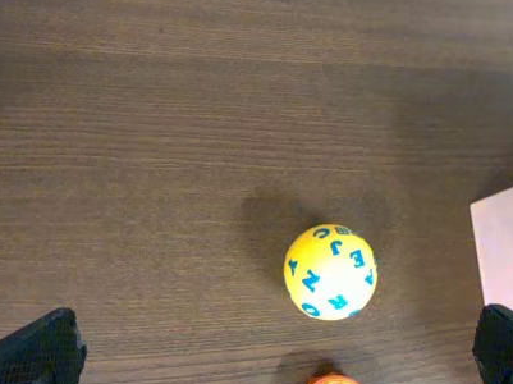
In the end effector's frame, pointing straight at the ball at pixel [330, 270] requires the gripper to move down.
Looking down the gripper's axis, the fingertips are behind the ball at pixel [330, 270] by 0.147 m.
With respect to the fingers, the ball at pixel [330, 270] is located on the right.
